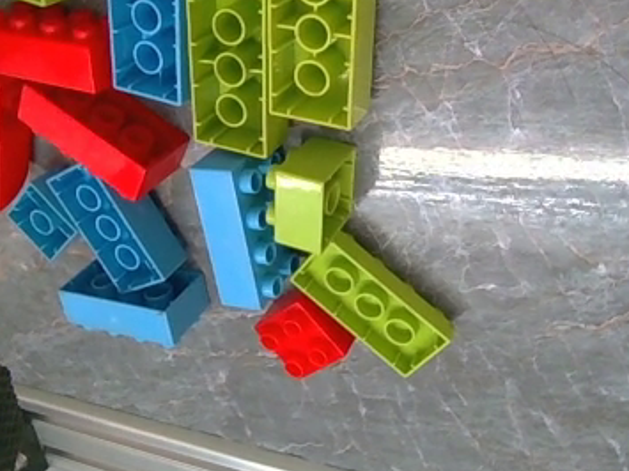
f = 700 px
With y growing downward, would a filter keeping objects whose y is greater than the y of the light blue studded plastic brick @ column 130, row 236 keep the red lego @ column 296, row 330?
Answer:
yes
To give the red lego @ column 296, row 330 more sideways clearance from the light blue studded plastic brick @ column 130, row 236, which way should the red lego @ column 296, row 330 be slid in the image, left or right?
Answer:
right
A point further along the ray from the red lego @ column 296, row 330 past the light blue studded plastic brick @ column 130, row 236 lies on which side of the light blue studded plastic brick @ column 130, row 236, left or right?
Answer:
left
